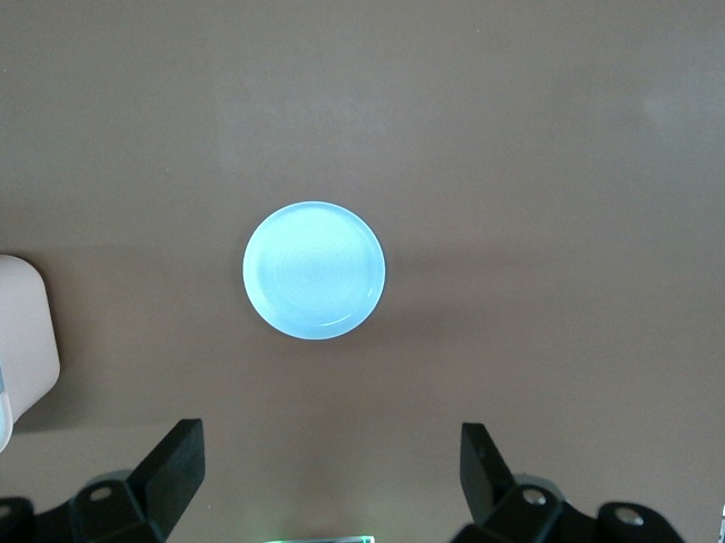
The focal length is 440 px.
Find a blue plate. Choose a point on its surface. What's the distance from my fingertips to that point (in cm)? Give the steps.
Where the fingertips would meet: pixel (336, 432), depth ≈ 16.4 cm
Blue plate: pixel (314, 269), depth ≈ 58.8 cm
Ahead = object depth − fingertip depth = 58.8 − 16.4 = 42.4 cm
Right of the fingertips ≈ -5.7 cm
Down from the fingertips ≈ -6.5 cm
Total distance = √(ahead² + right² + down²) = √(42.4² + (-5.7)² + (-6.5)²) = 43.3 cm
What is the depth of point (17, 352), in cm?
49.0
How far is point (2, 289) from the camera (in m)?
0.481
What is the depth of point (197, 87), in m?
0.536
